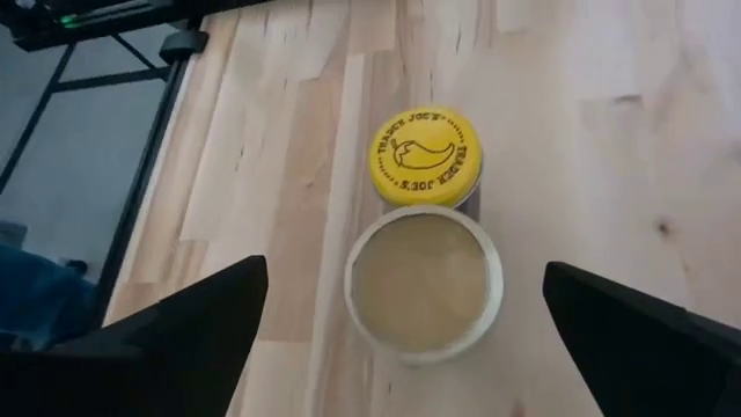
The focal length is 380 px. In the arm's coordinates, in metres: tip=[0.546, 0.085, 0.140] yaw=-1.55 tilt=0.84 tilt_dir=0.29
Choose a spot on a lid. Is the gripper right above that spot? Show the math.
Lid: pixel (425, 148)
Going straight down, the gripper lands at: (424, 298)
Gap right in the picture ≈ 0.004 m
Gap up in the picture ≈ 0.061 m
Picture right, in the arm's axes = (cos(yaw), sin(yaw)) = (cos(-1.55), sin(-1.55)) = (0.021, -1.000)
Picture up, in the arm's axes = (-sin(yaw), cos(yaw)) = (1.000, 0.021)
Move = gap right * picture right + gap up * picture up = 0.004 * (0.021, -1.000) + 0.061 * (1.000, 0.021) = (0.061, -0.003) m
New position = tip + move = (0.546, 0.085) + (0.061, -0.003) = (0.607, 0.082) m
Distance to move = sqrt(0.061^2 + (-0.003)^2) = 0.061 m
Lined up (within 0.02 m)? 0.061 >= 0.02, so no
